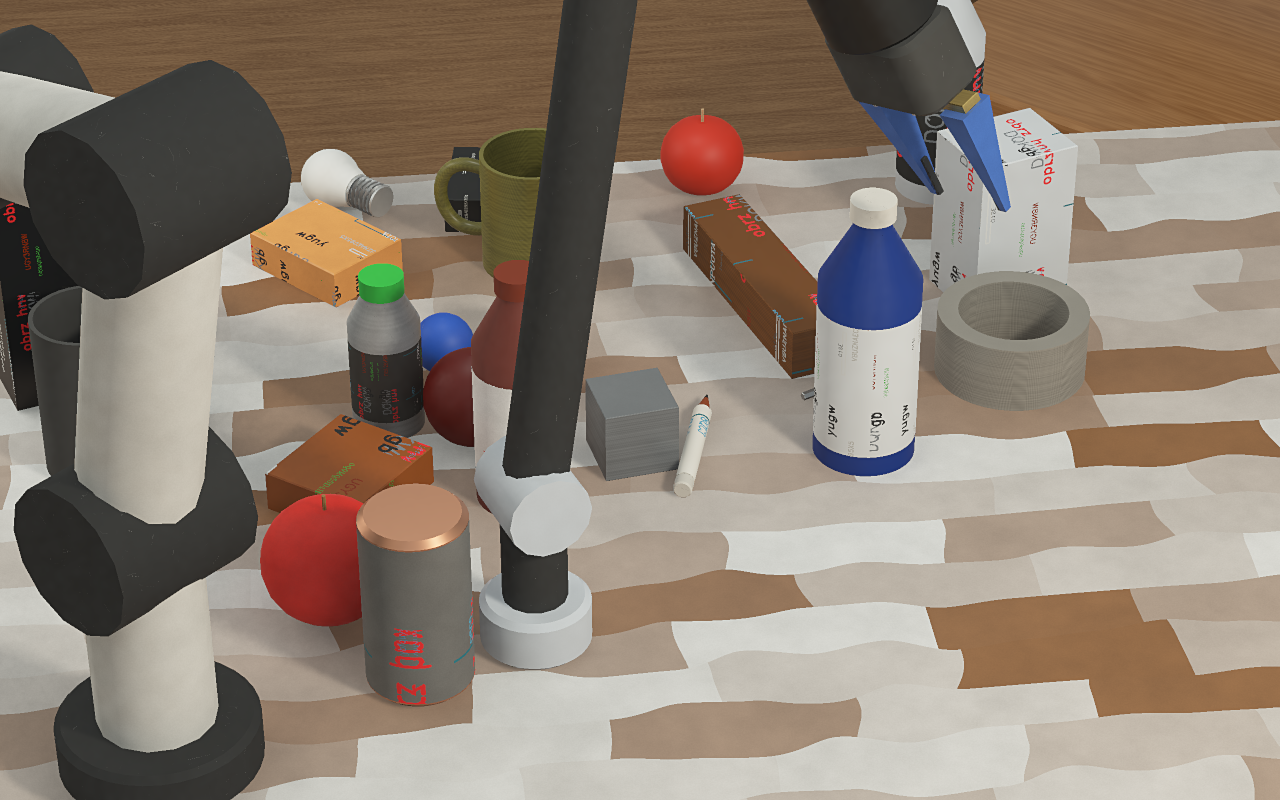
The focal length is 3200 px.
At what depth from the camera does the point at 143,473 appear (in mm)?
1707

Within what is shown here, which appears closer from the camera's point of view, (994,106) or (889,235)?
(889,235)

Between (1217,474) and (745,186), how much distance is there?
48.8 cm

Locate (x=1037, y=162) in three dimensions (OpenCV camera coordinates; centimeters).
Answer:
(27.6, -16.5, 222.2)

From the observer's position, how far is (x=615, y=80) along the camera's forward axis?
1.76m

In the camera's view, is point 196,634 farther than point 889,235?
No

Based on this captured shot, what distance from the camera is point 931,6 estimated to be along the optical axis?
6.022 ft

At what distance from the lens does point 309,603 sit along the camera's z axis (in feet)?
6.36

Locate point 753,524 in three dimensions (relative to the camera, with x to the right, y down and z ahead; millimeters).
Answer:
(73, 80, 2067)

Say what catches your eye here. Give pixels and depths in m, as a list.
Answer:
- box (1032, 213): 2.245 m

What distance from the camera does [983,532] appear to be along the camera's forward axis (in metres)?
2.06

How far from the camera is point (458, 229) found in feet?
7.67

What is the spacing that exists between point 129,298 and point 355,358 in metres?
0.50

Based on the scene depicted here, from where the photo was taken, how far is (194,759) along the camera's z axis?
181.9cm

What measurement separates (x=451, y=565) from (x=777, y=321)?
431mm

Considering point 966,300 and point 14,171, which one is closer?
point 14,171

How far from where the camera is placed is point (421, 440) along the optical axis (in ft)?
7.05

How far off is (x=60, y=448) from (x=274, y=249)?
0.29 metres
